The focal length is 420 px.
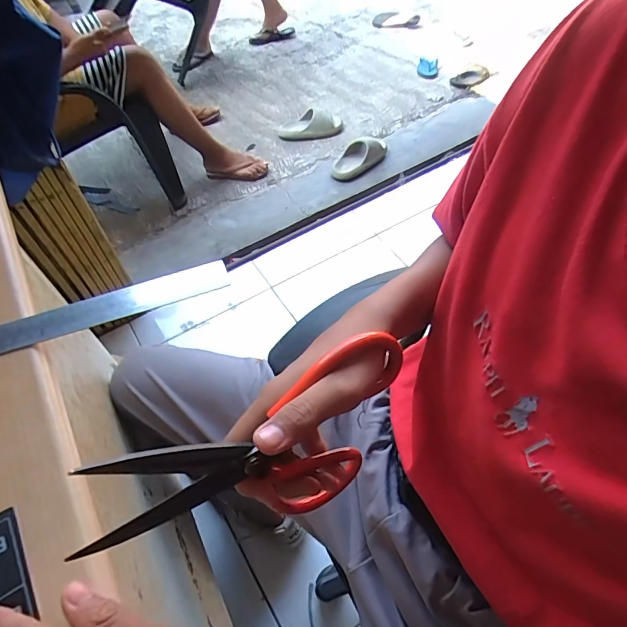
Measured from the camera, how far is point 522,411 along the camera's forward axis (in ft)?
0.852

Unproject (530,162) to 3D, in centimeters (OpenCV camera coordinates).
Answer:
(12.6, -8.8, 24.6)

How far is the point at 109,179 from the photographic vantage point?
1.588 meters

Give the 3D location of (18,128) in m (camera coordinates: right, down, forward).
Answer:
(-0.472, -0.296, 0.675)

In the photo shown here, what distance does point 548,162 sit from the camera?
0.232 meters

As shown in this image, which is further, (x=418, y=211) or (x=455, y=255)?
(x=418, y=211)

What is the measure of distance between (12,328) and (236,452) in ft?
0.712

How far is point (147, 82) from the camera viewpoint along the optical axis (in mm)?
1238

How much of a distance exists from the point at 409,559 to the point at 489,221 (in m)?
0.304

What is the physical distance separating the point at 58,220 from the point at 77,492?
78.8 cm

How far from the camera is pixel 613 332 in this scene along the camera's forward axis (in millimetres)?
197

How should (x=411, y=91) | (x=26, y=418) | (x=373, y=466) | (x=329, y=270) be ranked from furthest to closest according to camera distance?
(x=411, y=91) → (x=329, y=270) → (x=373, y=466) → (x=26, y=418)

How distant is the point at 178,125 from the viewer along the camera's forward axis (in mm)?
1393

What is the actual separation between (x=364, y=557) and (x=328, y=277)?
0.962 m

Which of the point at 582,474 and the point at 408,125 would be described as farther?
the point at 408,125

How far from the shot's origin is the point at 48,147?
0.735 metres

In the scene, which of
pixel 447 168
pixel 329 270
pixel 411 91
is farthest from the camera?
pixel 411 91

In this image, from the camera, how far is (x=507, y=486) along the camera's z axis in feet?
0.909

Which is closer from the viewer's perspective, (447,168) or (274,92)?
(447,168)

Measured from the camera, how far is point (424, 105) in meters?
1.788

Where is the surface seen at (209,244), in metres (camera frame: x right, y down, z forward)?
(-0.337, -0.224, 1.370)

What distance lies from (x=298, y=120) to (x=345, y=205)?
1.624 feet

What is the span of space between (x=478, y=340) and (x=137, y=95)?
1310mm
